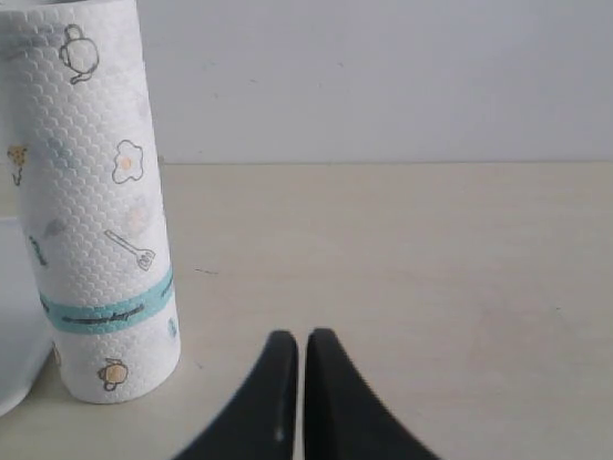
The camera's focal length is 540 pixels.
Which direction, left or right, aligns the end effector with the paper towel roll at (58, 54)? -> Left
If the end effector travels 0.09 m straight along where it's pointed, does it stop short of the paper towel roll? -> Yes
Check the wrist cam and decide if the hand goes up or down to aim at the paper towel roll. -> Up
